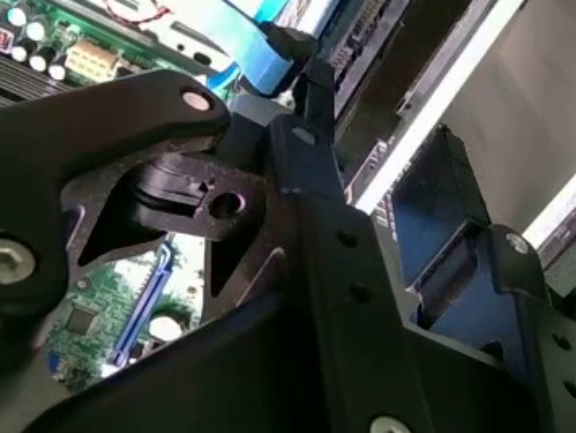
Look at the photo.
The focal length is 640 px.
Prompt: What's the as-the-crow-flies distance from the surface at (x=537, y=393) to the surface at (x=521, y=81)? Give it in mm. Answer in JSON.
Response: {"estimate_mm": 194}

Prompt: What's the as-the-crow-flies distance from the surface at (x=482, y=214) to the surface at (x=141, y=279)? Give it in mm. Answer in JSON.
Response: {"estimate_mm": 289}

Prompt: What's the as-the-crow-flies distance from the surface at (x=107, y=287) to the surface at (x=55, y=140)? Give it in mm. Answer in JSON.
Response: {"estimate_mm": 320}

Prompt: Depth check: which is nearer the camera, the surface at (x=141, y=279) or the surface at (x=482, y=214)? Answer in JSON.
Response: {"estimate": "surface at (x=482, y=214)"}

